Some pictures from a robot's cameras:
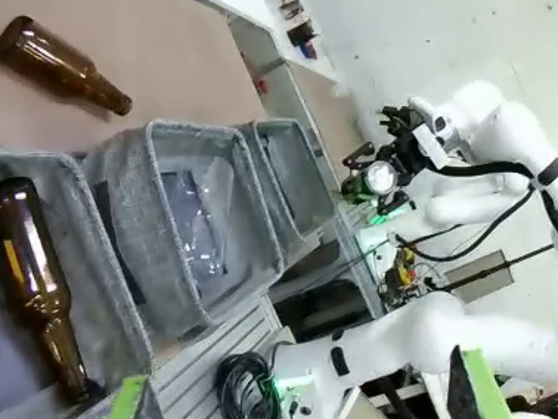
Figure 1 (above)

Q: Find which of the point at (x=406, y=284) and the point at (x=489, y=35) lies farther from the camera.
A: the point at (x=489, y=35)
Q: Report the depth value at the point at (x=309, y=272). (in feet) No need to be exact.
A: 7 feet
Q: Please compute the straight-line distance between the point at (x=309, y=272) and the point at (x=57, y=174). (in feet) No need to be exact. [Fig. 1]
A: 6 feet
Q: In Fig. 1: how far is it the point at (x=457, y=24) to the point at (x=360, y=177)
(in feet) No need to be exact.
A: 10 feet
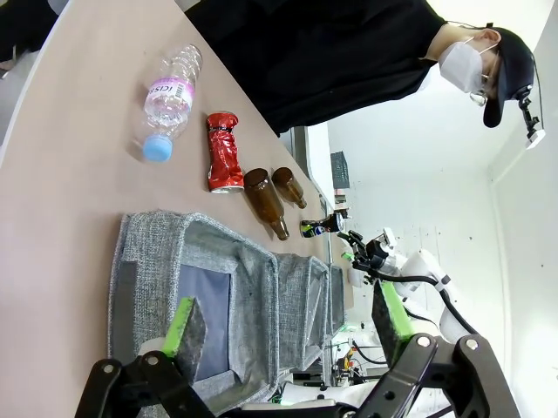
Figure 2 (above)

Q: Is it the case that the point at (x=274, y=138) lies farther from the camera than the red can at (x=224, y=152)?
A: yep
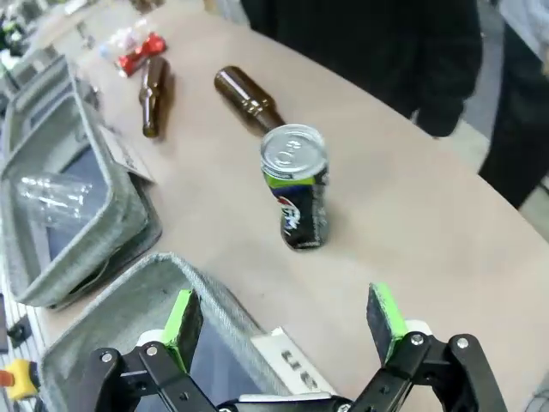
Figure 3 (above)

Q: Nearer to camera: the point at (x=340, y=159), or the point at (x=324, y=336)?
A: the point at (x=324, y=336)
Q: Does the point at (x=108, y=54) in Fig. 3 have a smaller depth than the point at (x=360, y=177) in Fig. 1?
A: yep
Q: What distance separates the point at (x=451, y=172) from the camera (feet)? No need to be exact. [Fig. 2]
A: 12 feet
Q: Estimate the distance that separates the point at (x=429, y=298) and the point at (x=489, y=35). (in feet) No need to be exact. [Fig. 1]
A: 10 feet
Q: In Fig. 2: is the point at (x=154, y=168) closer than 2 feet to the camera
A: yep
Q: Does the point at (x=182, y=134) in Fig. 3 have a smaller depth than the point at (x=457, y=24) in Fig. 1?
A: yep
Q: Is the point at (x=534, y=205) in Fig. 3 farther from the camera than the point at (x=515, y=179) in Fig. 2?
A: nope
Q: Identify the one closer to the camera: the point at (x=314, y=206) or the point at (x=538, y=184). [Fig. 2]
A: the point at (x=314, y=206)
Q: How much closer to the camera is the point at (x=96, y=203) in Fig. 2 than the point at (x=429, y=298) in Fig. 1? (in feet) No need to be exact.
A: 2 feet
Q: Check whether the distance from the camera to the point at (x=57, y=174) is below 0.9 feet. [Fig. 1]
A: nope
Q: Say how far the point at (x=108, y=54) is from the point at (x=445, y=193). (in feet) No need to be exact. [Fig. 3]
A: 3 feet
